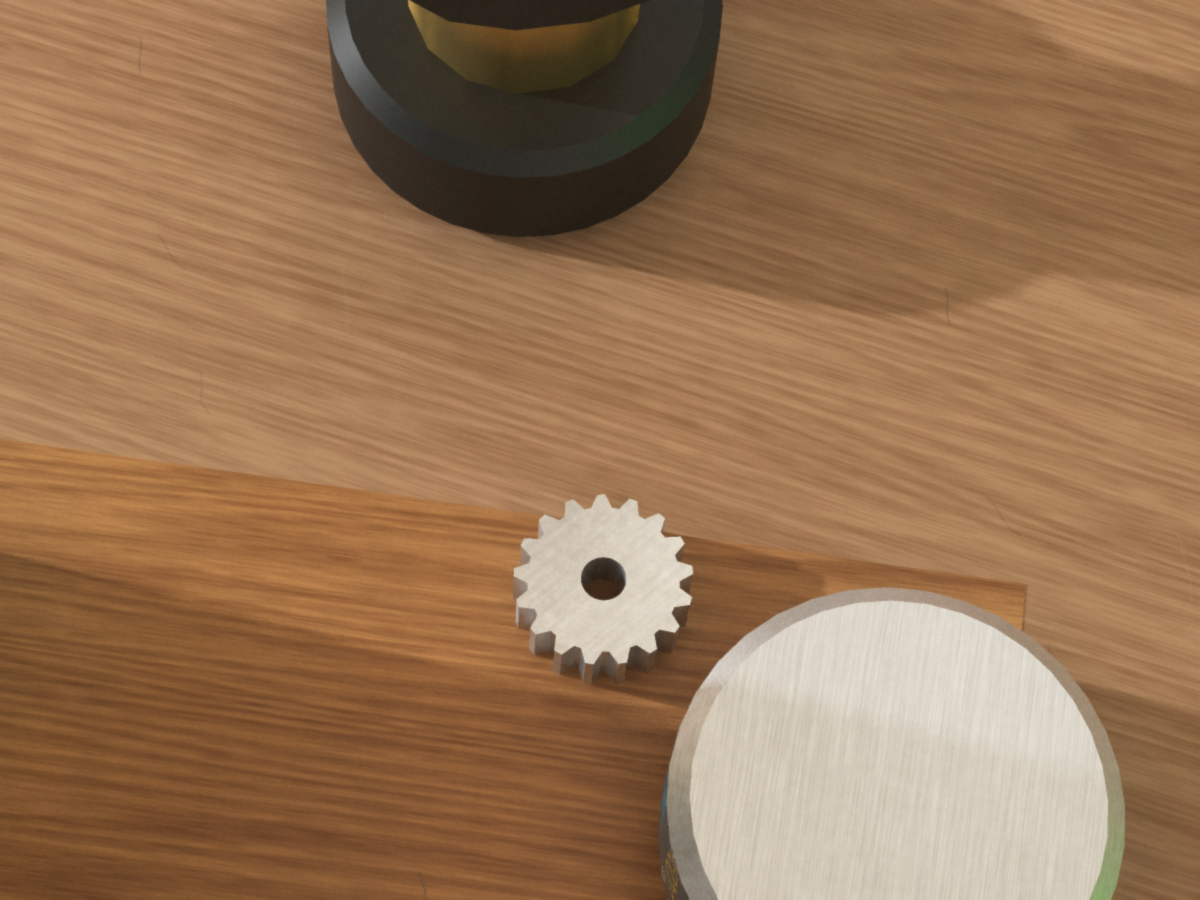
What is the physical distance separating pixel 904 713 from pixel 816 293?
10.8cm

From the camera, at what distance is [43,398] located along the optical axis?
0.58 meters

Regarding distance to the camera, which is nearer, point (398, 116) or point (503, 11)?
point (503, 11)

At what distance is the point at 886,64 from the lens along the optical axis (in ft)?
2.01

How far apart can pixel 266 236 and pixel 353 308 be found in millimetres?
25

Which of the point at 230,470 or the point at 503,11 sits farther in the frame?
the point at 230,470

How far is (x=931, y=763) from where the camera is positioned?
0.52 metres

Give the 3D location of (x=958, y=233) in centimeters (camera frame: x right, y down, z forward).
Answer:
(7.6, -4.6, 59.9)

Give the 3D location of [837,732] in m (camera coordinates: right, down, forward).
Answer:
(0.044, 0.052, 0.520)

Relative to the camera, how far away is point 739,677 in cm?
52.3

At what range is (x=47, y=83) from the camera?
0.60 metres

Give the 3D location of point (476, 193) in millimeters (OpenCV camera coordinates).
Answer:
(-25, -52, 574)

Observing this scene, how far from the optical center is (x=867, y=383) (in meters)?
0.58

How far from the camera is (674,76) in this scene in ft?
1.87

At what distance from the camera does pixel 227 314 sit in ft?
1.92

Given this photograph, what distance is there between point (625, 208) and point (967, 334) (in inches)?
3.01

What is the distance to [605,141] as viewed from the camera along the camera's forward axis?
566 mm

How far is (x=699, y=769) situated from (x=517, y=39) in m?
0.15

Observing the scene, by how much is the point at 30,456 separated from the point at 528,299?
10.7 centimetres

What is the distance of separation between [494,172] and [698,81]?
47 millimetres
